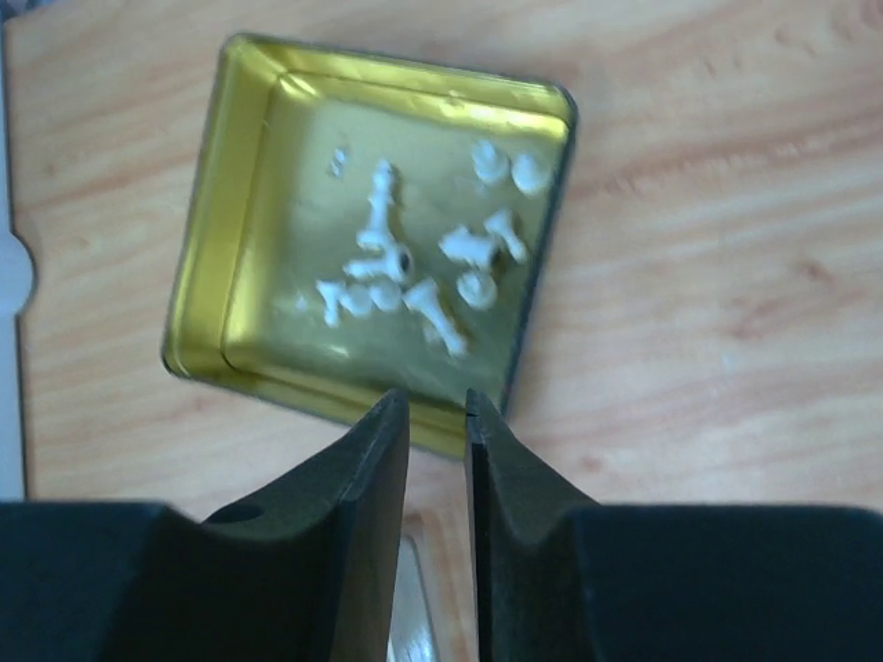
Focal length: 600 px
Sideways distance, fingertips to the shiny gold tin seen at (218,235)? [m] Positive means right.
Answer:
-0.121
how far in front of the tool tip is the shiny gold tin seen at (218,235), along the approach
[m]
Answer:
0.156
